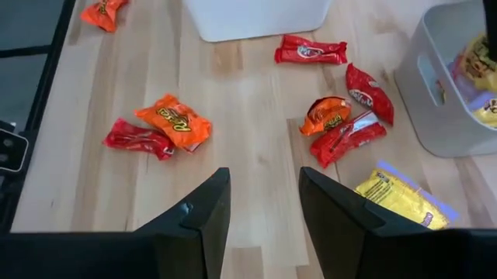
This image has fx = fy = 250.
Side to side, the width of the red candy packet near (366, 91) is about 2.7 centimetres.
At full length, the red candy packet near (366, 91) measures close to 6.9 centimetres.
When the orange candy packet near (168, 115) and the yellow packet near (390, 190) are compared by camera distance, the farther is the orange candy packet.
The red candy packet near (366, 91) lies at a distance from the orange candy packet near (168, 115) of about 22.4 centimetres.
